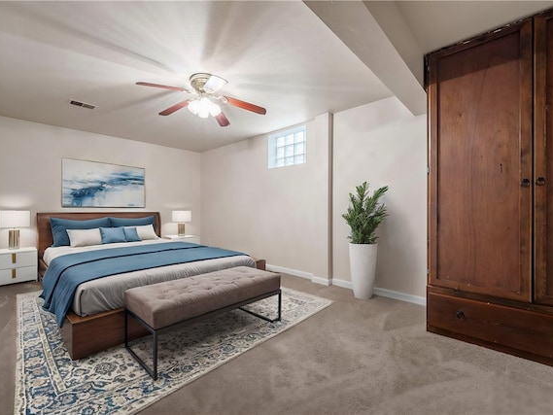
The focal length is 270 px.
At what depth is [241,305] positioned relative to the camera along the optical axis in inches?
94.5

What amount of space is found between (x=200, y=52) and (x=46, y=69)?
1632 mm

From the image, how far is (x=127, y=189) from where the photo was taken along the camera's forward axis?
5.25 meters

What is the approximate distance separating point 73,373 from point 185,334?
82cm

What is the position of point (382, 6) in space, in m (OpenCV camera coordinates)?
(0.66, -1.26, 1.71)

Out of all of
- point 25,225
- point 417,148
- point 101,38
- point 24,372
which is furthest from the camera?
point 25,225

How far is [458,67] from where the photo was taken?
90.2 inches

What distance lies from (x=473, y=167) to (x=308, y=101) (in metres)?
2.07

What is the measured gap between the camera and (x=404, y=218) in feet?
11.1

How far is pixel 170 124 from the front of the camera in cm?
440

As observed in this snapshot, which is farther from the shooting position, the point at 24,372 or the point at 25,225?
the point at 25,225

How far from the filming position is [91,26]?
2044 mm

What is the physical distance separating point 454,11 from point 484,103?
715 mm

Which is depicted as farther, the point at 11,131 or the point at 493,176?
the point at 11,131

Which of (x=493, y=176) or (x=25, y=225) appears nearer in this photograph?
(x=493, y=176)

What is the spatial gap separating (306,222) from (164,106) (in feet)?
8.76

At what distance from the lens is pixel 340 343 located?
2.29 m

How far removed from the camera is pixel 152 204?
5.62 metres

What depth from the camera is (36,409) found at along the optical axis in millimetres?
1487

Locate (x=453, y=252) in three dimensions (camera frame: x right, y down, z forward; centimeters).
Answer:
(147, 37, 230)

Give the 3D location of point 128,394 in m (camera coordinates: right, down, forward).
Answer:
(-0.90, 1.14, 1.63)

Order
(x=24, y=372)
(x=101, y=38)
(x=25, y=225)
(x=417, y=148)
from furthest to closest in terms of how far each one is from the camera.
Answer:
1. (x=25, y=225)
2. (x=417, y=148)
3. (x=101, y=38)
4. (x=24, y=372)

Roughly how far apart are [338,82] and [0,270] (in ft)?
16.8
